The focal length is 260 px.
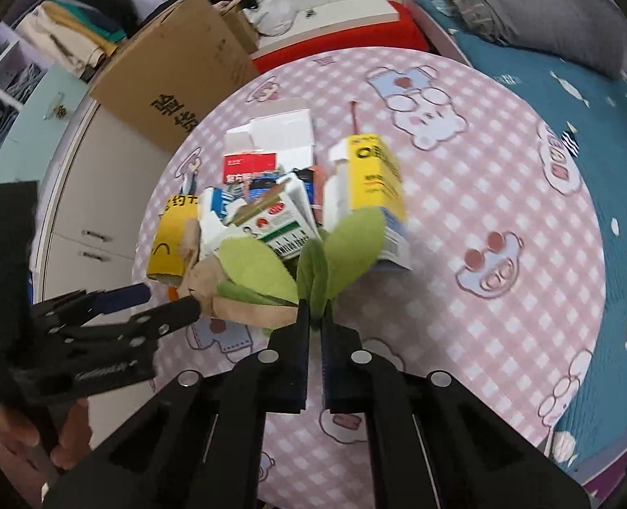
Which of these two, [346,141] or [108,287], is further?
[108,287]

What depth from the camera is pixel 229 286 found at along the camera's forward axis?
17.1 centimetres

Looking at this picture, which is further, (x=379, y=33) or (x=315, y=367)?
(x=379, y=33)

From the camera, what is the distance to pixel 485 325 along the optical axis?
16.1 cm

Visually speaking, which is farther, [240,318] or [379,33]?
[379,33]

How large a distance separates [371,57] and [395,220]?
9.65 inches

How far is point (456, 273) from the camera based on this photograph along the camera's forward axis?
0.18m

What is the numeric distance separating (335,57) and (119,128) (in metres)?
0.93

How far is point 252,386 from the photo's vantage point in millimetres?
66

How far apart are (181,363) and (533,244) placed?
36.6 centimetres

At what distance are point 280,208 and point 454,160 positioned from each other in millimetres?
162

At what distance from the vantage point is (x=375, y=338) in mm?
189

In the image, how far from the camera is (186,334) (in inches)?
9.75

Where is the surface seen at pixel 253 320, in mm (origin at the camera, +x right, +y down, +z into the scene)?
(-40, 45, 165)

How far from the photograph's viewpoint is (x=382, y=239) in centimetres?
14.5

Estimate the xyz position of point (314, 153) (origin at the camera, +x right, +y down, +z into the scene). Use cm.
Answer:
(0.1, -10.1, 24.3)

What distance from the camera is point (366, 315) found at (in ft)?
0.64

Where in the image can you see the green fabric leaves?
(313, 257)
